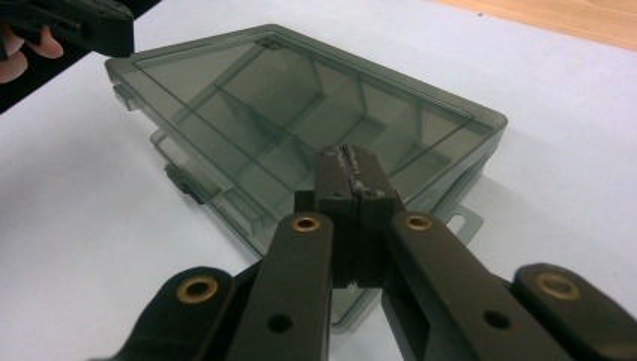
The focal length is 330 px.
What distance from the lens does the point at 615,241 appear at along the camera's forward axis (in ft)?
0.547

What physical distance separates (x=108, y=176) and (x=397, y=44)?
287 millimetres

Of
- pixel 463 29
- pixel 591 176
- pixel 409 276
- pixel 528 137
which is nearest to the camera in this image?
pixel 409 276

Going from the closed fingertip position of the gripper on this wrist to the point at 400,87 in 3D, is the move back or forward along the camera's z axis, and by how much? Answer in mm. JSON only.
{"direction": "forward", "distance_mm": 93}

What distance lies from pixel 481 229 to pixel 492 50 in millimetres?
153

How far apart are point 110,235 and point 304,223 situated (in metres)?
0.248

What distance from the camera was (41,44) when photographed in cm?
20.1

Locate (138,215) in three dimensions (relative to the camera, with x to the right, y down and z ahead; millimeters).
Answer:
(-144, 29, 261)

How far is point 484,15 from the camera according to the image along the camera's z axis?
27.7cm

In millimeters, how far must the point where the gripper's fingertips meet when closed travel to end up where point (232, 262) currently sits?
133

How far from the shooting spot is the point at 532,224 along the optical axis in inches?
7.16

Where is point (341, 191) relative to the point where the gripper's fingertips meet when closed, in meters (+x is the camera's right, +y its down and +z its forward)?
(-0.003, -0.004, -0.031)

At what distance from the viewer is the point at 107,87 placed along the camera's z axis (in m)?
0.380

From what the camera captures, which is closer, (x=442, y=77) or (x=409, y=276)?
(x=409, y=276)

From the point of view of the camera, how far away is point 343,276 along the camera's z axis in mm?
82

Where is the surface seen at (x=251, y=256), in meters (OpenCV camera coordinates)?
(-0.044, 0.050, 0.216)

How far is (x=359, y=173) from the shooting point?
91mm

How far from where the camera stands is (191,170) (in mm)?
220

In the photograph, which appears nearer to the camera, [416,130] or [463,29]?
[416,130]

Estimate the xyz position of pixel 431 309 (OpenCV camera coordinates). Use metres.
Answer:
(0.019, 0.021, 0.054)

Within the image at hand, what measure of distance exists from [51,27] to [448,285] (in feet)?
0.722

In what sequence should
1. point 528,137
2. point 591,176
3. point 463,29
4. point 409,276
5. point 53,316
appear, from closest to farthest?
point 409,276, point 591,176, point 528,137, point 53,316, point 463,29

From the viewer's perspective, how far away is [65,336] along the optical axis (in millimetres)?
222

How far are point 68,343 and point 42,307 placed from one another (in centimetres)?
4.4

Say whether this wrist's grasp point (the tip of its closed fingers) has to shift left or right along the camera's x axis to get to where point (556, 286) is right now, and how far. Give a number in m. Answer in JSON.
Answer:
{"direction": "right", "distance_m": 0.032}

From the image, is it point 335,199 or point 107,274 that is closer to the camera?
point 335,199
